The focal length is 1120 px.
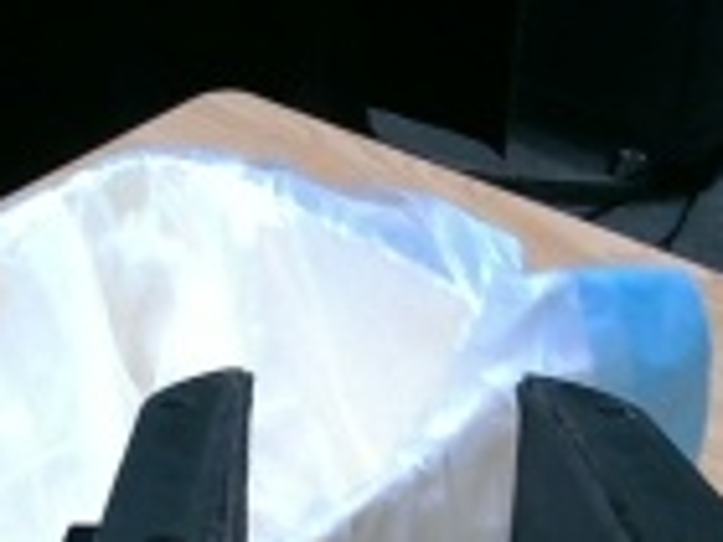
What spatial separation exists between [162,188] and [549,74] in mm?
1435

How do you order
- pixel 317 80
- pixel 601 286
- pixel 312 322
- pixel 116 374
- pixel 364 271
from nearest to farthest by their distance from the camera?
pixel 601 286 → pixel 364 271 → pixel 312 322 → pixel 116 374 → pixel 317 80

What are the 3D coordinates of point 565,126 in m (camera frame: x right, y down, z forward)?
(0.303, -0.213, 1.742)

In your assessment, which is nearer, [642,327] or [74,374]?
[642,327]

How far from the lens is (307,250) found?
308 millimetres

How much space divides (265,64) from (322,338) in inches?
51.53

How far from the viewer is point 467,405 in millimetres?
239

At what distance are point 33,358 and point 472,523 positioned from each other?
0.491ft

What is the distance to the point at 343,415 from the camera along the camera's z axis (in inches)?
12.49

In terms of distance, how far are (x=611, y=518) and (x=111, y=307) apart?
27.7cm

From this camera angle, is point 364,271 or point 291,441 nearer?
point 364,271

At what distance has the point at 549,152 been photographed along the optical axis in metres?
1.78

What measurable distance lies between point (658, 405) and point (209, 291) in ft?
0.49

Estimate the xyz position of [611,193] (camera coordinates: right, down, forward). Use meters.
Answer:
(0.369, -0.111, 1.717)

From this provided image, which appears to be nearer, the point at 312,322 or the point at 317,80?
the point at 312,322

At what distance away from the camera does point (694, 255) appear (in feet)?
5.29

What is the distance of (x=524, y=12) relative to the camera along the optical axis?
1.68m

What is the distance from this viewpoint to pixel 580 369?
0.24 m

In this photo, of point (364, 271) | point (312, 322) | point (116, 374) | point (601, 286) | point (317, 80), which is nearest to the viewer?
point (601, 286)

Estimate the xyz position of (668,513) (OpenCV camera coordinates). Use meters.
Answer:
(0.022, 0.017, 0.080)

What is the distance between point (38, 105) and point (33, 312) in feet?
3.33

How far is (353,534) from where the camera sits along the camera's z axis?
0.718 ft

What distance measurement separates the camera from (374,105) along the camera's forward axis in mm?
1801
